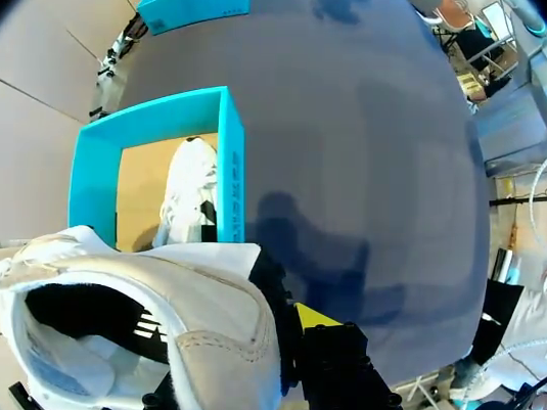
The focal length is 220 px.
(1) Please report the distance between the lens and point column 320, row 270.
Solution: 37 cm
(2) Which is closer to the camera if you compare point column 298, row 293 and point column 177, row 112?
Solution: point column 177, row 112
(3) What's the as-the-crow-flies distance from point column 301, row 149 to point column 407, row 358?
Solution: 53 cm
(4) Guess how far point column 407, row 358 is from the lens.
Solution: 34 cm
